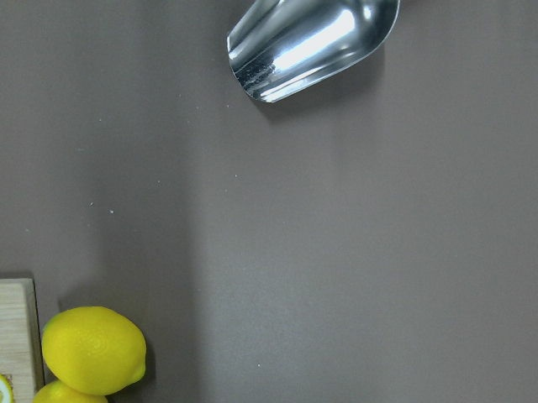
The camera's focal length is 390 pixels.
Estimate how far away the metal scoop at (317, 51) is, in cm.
32.9
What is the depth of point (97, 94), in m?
0.348
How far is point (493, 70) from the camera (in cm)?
34.9
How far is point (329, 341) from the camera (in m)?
0.367
